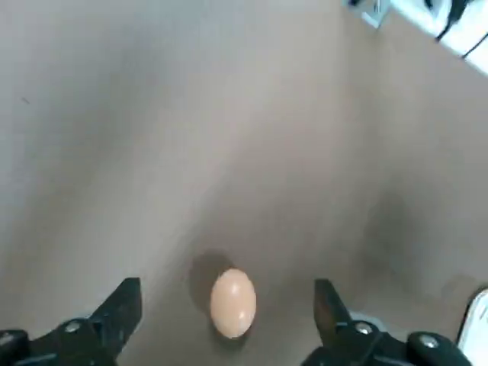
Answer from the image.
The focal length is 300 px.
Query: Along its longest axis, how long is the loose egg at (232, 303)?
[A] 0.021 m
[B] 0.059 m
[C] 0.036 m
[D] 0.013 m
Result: B
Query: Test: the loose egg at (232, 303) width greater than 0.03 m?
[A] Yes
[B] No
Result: A
